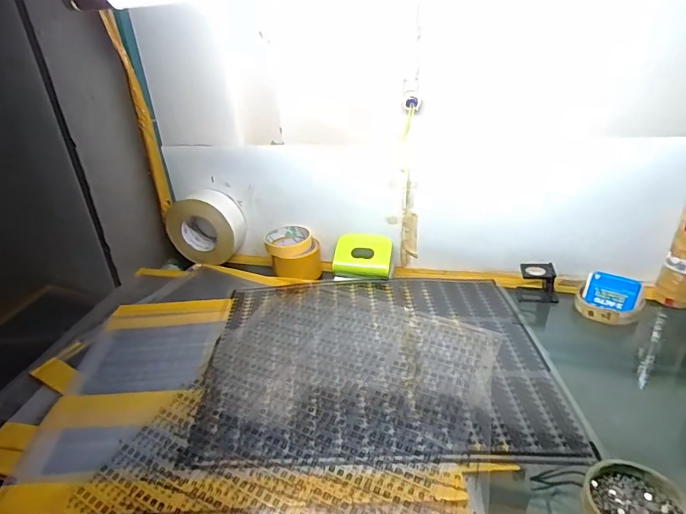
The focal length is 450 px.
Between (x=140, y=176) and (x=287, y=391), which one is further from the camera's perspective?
(x=140, y=176)

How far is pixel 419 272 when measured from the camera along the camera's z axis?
83.1 centimetres

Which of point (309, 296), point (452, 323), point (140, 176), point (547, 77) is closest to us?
point (452, 323)

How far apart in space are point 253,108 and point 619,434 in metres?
0.851

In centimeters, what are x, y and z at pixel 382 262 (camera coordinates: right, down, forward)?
(6.5, 0.9, 77.9)

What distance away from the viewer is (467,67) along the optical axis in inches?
33.21

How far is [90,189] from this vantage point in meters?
1.008

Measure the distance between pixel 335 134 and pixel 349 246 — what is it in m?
0.370

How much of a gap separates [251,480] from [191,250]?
0.525 metres

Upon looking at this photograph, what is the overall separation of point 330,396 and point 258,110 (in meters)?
0.611

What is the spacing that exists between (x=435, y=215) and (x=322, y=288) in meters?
0.306

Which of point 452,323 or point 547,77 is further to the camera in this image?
point 547,77

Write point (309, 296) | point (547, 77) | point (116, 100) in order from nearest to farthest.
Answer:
point (309, 296) → point (547, 77) → point (116, 100)

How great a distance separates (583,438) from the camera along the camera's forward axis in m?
0.506

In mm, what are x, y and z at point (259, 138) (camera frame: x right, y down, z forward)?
(-176, -249, 932)

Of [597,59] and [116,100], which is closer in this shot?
[597,59]

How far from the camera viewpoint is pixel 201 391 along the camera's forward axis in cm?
57.7

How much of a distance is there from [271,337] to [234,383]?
10.3cm

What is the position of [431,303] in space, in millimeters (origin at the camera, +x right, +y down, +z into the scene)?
(136, 72, 719)

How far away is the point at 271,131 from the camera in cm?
95.7

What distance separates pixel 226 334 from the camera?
0.679 meters

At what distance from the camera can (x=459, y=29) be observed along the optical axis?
0.808m

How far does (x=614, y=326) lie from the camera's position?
0.692 metres
